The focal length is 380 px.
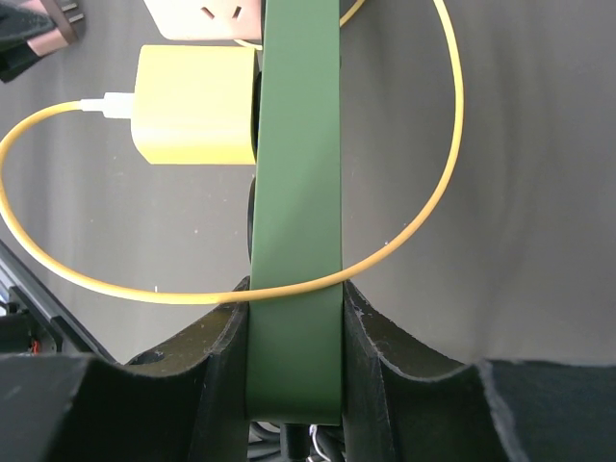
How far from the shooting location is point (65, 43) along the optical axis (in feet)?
1.296

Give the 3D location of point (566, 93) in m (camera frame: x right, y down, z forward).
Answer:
(0.105, -0.057, 0.151)

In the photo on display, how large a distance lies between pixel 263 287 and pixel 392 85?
0.445 feet

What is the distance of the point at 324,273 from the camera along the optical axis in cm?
11.7

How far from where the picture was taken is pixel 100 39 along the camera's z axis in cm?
37.6

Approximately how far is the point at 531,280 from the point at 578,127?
66 mm

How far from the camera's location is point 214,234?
29.6 cm

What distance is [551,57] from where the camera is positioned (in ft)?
0.502

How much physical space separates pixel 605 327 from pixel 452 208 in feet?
0.256

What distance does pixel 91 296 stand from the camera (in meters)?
0.448

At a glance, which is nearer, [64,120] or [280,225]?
[280,225]

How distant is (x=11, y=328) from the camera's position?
53.9 centimetres

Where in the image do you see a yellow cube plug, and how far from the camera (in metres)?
(197, 104), 0.141 metres

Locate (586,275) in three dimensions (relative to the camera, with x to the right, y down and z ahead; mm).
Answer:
(114, 17, 153)

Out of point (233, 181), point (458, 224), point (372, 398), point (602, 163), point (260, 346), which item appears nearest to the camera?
point (372, 398)

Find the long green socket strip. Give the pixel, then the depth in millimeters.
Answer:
[296,192], 125 millimeters

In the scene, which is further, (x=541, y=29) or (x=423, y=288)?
(x=423, y=288)

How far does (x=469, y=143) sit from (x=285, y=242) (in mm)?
109

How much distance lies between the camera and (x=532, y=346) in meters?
0.167
